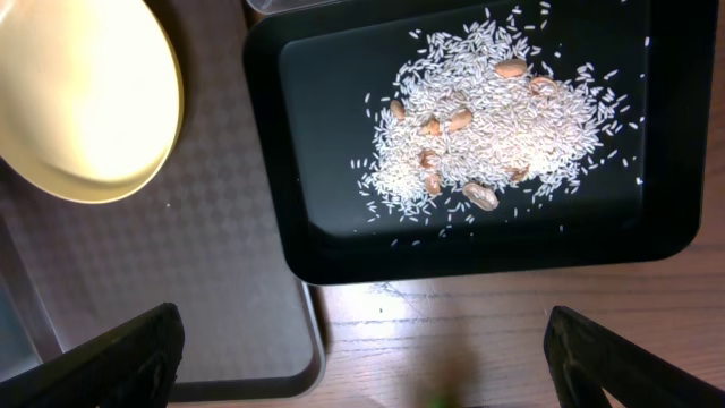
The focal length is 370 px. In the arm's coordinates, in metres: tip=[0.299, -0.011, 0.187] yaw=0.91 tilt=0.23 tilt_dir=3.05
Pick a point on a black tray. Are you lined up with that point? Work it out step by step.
Black tray: pixel (325, 52)
Spot straight below the gripper: (392, 187)
Gap right in the picture ≈ -0.050 m
Gap up in the picture ≈ 0.099 m
Picture right, in the arm's axes = (cos(yaw), sin(yaw)) = (cos(0.91), sin(0.91)) = (0.614, 0.790)
Picture up, in the arm's axes = (-sin(yaw), cos(yaw)) = (-0.790, 0.614)
Move = gap right × picture right + gap up × picture up = -0.050 × (0.614, 0.790) + 0.099 × (-0.790, 0.614) = (-0.109, 0.021) m
New position = tip + move = (0.299, -0.011) + (-0.109, 0.021) = (0.190, 0.010) m
Distance to move = √((-0.109)² + 0.021²) = 0.111 m
Lined up (within 0.02 m)? 0.111 ≥ 0.02, so no
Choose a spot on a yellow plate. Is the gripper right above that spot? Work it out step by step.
Yellow plate: pixel (92, 103)
Spot straight below the gripper: (392, 187)
Gap right in the picture ≈ -0.246 m
Gap up in the picture ≈ 0.064 m
Picture right, in the arm's axes = (cos(yaw), sin(yaw)) = (cos(0.91), sin(0.91)) = (0.614, 0.790)
Picture up, in the arm's axes = (-sin(yaw), cos(yaw)) = (-0.790, 0.614)
Move = gap right × picture right + gap up × picture up = -0.246 × (0.614, 0.790) + 0.064 × (-0.790, 0.614) = (-0.202, -0.155) m
New position = tip + move = (0.299, -0.011) + (-0.202, -0.155) = (0.097, -0.166) m
Distance to move = √((-0.202)² + (-0.155)²) = 0.255 m
Lined up (within 0.02 m)? 0.255 ≥ 0.02, so no
